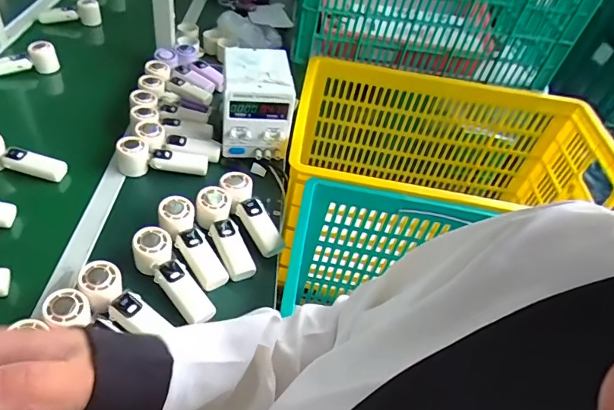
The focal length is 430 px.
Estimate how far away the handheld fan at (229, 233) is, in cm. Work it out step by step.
Opposite edges: (204, 187), (239, 281)
True size ~ 16.4 cm
Size in pixels = sqrt((239 - 204)**2 + (281 - 187)**2) = 100 px
Distance = focal length * true size / size in pixels = 430 * 16.4 / 100 = 70.5 cm
